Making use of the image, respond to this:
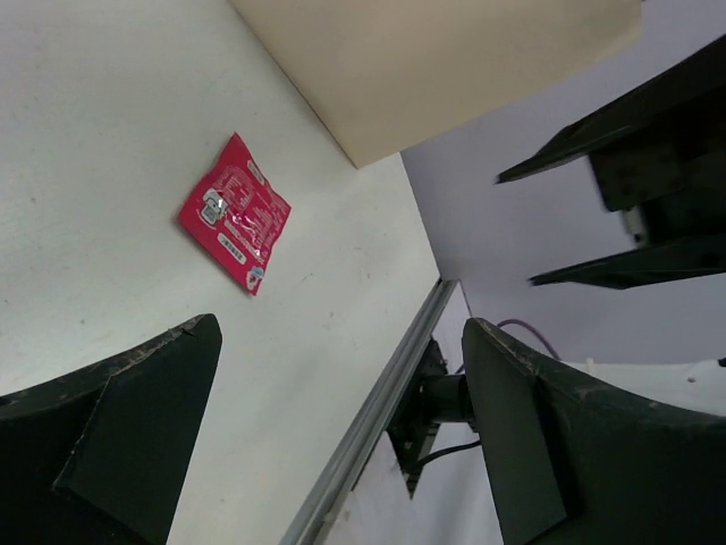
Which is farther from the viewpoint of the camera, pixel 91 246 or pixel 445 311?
pixel 445 311

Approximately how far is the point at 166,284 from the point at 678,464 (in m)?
0.294

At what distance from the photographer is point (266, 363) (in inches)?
14.31

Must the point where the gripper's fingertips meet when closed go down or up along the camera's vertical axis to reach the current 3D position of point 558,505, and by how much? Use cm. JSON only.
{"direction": "down", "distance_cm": 2.4}

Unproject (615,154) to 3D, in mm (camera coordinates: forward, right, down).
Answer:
(259, 153, -72)

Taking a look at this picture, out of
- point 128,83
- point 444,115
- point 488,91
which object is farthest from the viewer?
point 444,115

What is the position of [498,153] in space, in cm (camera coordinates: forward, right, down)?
(70.0, 22.7, -19.4)

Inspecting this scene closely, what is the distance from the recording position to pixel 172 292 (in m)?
0.299

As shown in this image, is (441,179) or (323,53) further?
(441,179)

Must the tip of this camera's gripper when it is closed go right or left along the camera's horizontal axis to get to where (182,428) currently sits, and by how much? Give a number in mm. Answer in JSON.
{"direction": "left", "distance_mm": 41}

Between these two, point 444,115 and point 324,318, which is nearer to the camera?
point 324,318

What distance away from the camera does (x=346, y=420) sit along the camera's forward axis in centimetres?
44.8

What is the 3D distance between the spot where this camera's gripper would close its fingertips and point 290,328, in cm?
25.5

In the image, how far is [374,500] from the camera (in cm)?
46.5

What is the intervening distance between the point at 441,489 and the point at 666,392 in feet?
1.033

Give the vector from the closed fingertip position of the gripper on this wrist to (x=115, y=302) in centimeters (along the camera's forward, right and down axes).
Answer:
(11.3, -13.7, -0.1)

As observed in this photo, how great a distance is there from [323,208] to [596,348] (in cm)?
58.6

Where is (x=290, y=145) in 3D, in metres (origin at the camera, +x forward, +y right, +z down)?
(0.445, -0.063, -0.131)

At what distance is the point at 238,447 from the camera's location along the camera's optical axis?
0.324 meters

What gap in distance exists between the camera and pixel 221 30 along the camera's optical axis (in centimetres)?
38.5

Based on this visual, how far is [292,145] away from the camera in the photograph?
1.466 ft

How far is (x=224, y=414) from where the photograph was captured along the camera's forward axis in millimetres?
317

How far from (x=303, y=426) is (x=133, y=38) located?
0.326 m

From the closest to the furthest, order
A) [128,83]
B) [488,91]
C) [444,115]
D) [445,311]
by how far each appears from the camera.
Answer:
[128,83], [488,91], [444,115], [445,311]

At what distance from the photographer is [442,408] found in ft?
1.854

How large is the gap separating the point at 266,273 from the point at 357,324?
15.1cm

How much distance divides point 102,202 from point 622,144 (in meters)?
0.308
